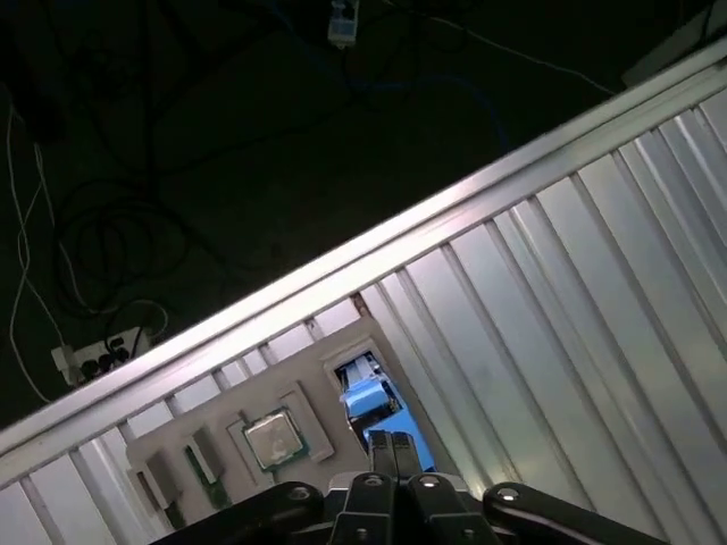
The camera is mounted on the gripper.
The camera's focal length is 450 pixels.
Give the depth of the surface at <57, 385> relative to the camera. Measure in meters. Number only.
1.128
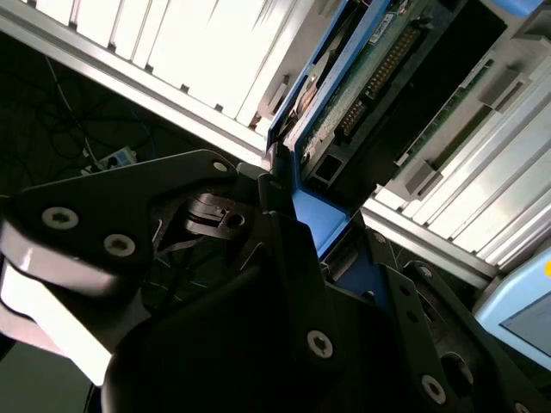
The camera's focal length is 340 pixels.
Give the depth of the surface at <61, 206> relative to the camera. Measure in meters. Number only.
0.070
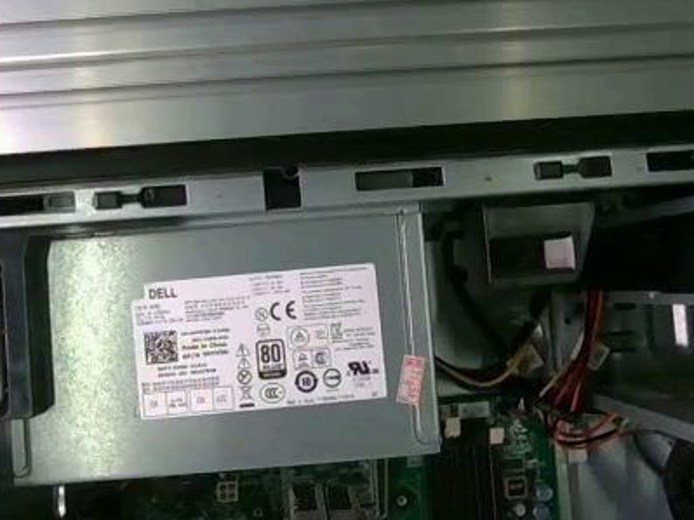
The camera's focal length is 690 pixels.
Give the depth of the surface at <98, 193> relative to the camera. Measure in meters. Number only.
0.200
